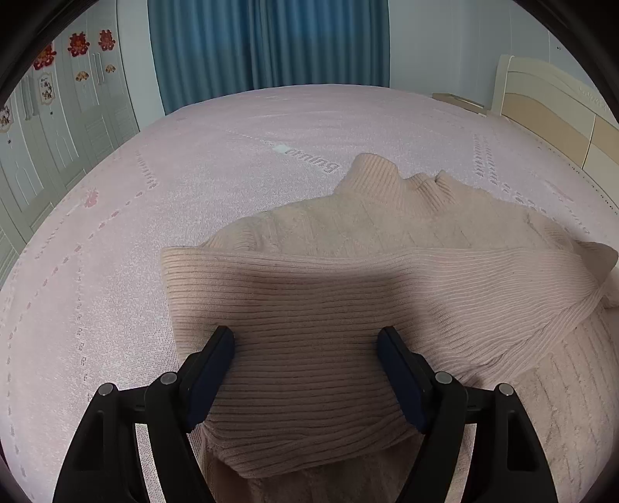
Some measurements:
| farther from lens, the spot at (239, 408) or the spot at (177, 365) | the spot at (177, 365) |
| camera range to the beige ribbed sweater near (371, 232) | 6.8 inches |
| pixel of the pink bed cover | (116, 240) |
